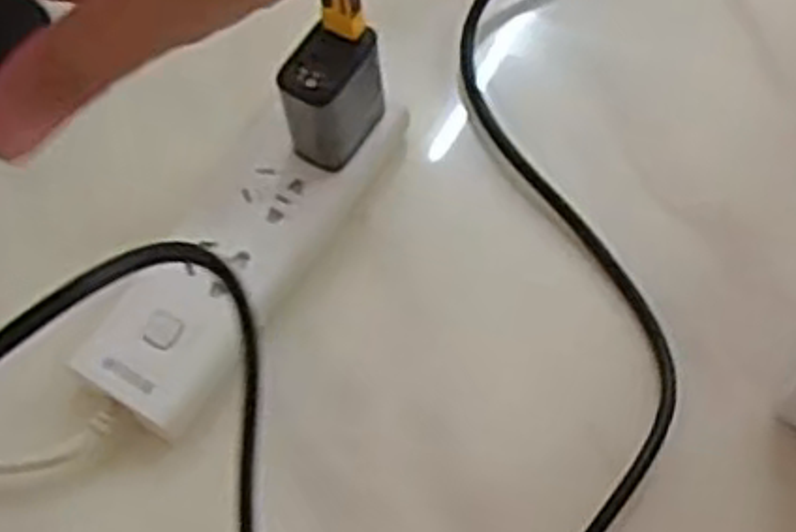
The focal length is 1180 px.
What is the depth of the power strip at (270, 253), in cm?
49.8
